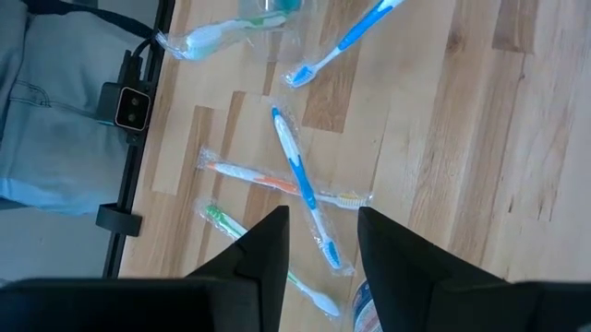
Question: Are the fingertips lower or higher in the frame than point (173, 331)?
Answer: higher

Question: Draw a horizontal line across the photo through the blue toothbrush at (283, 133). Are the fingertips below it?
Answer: yes

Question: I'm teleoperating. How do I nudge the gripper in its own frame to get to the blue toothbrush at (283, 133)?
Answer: left: 2.4cm, down: 2.5cm, forward: 22.6cm

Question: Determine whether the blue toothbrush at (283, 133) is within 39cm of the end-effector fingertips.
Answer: yes

